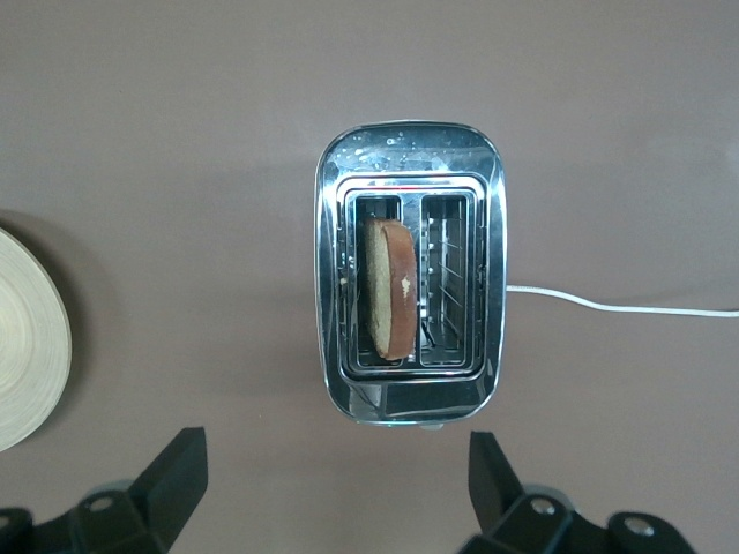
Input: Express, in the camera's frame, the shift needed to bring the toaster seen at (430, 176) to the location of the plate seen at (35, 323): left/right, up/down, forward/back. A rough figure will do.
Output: left: 446 mm, down: 133 mm, forward: 182 mm
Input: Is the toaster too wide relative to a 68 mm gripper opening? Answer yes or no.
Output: yes
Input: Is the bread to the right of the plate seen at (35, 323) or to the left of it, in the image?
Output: right
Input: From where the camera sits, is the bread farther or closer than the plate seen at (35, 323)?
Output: closer
